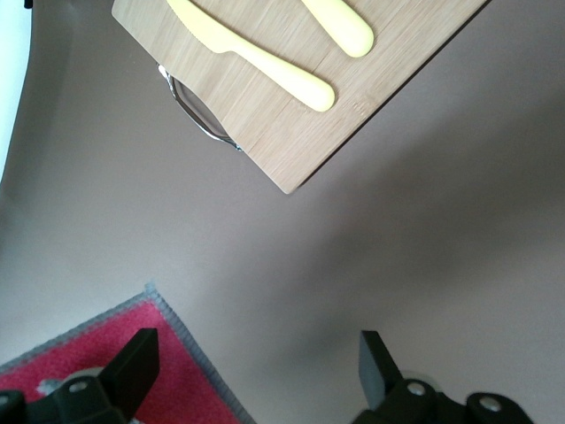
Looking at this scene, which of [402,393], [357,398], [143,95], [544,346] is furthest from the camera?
[357,398]

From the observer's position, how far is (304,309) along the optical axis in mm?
382

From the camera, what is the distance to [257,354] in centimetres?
44.8

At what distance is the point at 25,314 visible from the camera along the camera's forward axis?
2.366ft

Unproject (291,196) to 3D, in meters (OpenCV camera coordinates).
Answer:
(0.009, -0.015, 0.331)

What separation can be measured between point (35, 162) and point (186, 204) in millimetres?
264

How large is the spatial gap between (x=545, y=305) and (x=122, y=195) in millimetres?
455

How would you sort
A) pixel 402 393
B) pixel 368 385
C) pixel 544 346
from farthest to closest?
pixel 544 346 → pixel 368 385 → pixel 402 393

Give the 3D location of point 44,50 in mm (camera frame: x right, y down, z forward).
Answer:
(-270, -184, 388)

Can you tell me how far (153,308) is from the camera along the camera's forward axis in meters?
0.180

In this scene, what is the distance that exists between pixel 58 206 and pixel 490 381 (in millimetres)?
583

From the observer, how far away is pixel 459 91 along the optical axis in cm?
23.9

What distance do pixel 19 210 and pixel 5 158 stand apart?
3.59 inches

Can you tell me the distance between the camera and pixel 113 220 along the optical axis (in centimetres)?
46.3

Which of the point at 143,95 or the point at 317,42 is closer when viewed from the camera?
the point at 317,42

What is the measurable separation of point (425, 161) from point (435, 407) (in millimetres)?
206

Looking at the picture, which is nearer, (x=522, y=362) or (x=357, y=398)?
(x=522, y=362)

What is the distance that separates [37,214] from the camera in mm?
538

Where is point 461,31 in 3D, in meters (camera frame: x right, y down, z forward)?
(0.119, -0.120, 0.225)

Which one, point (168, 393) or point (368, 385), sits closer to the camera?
point (368, 385)

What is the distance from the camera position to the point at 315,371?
0.414m

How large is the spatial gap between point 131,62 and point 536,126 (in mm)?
357

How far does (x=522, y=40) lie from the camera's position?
21.4 centimetres
